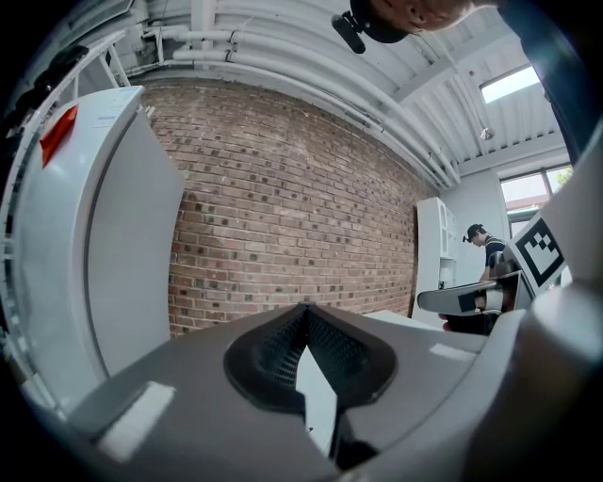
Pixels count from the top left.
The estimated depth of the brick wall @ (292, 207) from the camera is 83.6 cm.
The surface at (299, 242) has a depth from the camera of 83.7 cm.
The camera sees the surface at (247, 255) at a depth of 71.9 cm.
